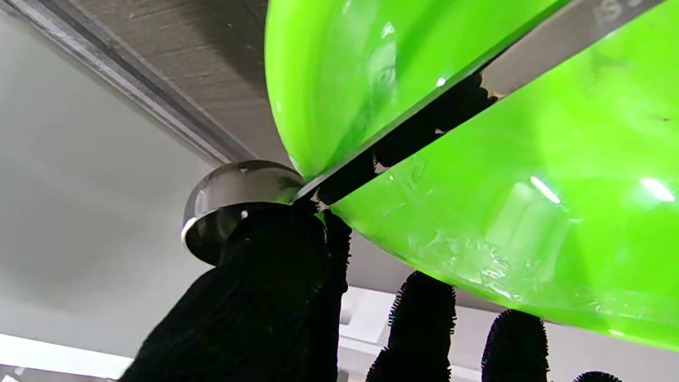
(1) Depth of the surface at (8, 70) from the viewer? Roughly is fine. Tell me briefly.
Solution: 14 centimetres, roughly.
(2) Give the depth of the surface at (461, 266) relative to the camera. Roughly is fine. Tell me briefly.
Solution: 13 centimetres, roughly.
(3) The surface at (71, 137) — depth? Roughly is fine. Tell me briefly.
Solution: It's roughly 15 centimetres from the lens.
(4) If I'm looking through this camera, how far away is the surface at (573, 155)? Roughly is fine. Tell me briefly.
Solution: Approximately 12 centimetres.
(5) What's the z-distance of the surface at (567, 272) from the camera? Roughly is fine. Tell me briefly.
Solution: Around 13 centimetres.
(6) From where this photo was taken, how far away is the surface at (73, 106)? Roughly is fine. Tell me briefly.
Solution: Looks like 15 centimetres.
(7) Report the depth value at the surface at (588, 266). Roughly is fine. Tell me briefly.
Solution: It's 13 centimetres away.
